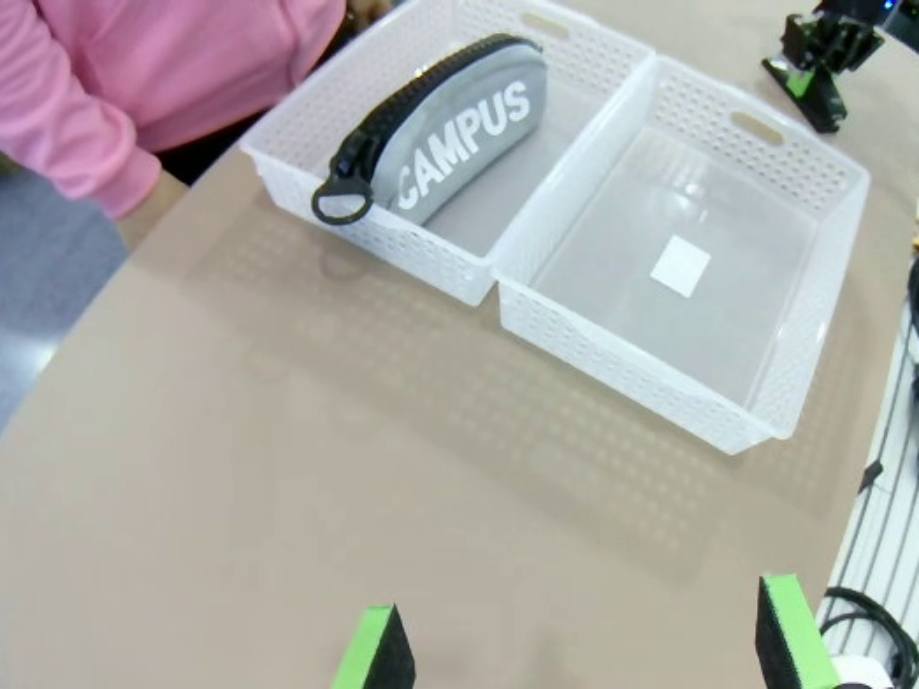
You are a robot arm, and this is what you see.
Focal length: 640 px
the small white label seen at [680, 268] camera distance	48.8 cm
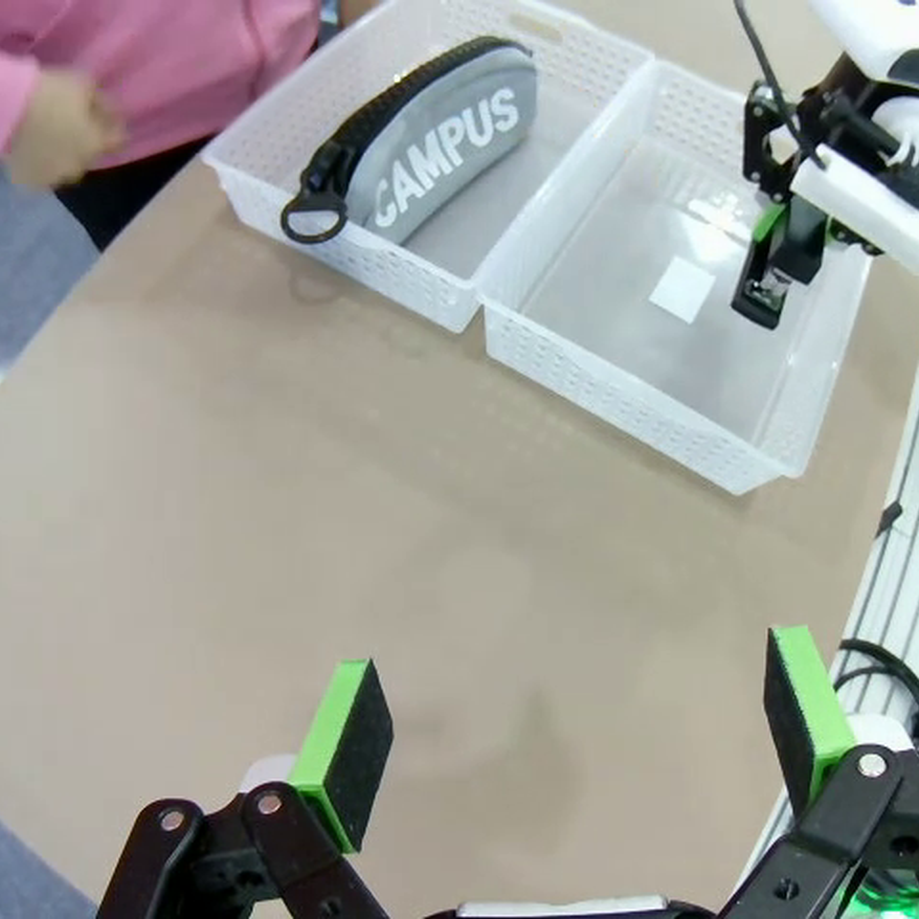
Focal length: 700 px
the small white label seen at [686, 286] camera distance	49.0 cm
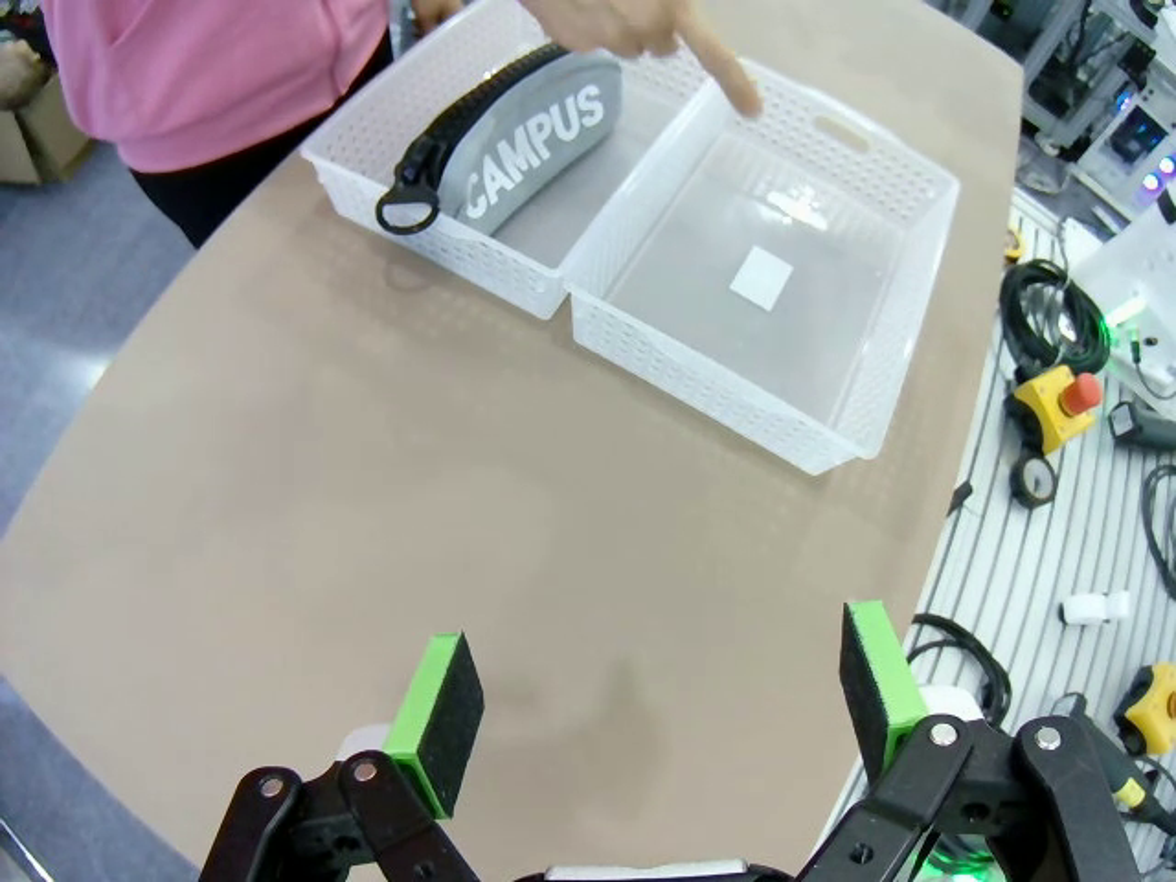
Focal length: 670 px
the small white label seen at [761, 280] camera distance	48.8 cm
